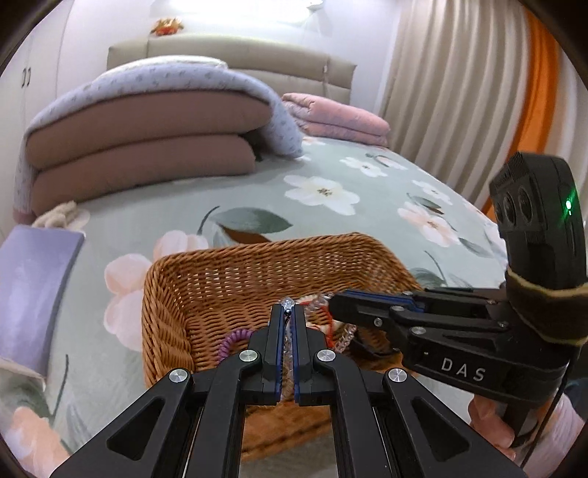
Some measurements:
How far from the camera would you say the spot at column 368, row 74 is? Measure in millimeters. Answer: It's 1569 mm away.
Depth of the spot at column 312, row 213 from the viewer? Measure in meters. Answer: About 0.438 m from the camera.
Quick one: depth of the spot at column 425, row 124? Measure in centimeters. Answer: Approximately 139.4 cm.
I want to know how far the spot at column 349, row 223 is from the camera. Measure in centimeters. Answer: 43.4 cm or so.
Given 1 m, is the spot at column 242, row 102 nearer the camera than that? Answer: yes
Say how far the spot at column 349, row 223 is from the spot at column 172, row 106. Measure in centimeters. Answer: 44.7 cm or so.
